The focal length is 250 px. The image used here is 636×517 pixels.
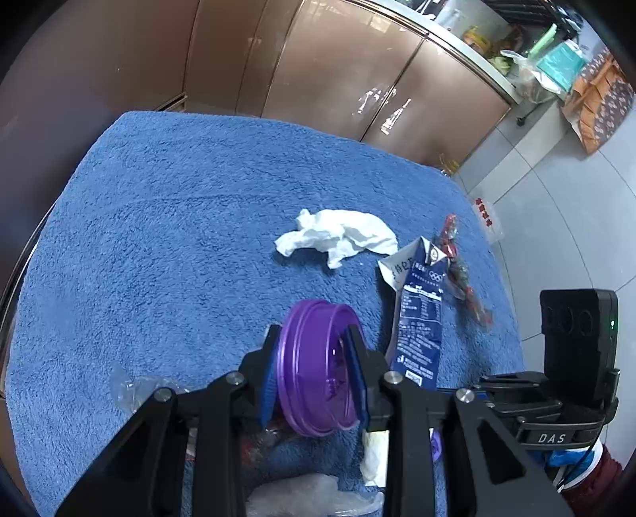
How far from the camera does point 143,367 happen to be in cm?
11.8

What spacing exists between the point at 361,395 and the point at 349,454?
0.108 meters

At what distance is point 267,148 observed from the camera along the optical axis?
248mm

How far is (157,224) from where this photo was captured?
165mm

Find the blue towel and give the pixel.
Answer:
(159, 247)

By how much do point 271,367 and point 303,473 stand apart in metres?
0.103

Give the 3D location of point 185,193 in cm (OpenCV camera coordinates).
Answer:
(-11.4, -6.5, 18.6)

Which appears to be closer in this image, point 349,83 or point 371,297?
point 371,297

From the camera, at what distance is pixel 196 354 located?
0.136 meters

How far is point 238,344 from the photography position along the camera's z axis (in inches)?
5.90

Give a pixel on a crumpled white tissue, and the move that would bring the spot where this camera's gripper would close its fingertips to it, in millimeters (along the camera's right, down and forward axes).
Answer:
[338, 237], offset (18, -58, 53)

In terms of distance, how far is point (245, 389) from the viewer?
0.073 meters

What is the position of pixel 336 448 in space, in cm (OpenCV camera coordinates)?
(1.4, 12.4, 13.5)

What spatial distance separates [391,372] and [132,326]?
0.156 meters

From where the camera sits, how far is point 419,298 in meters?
0.170

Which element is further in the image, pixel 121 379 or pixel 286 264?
pixel 286 264

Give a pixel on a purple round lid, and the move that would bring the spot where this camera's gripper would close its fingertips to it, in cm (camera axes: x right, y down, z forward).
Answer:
[314, 370], offset (0.0, 0.9, -3.2)

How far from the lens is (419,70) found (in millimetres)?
622

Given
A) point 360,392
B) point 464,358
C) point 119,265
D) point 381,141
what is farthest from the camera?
point 381,141

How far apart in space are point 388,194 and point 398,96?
0.769 metres
